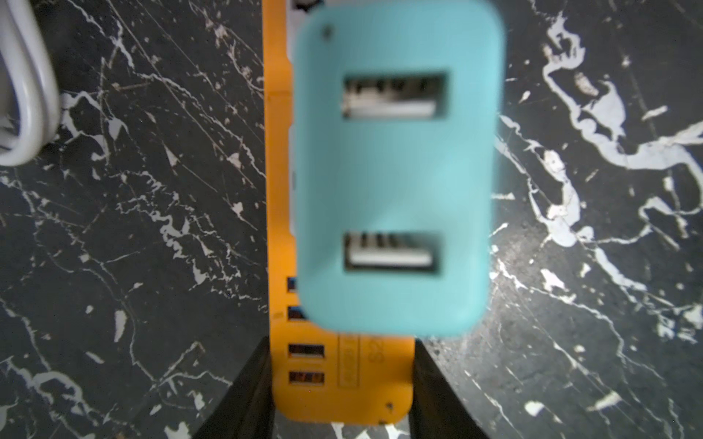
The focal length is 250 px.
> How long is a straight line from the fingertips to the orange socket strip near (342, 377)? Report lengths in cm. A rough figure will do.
2cm
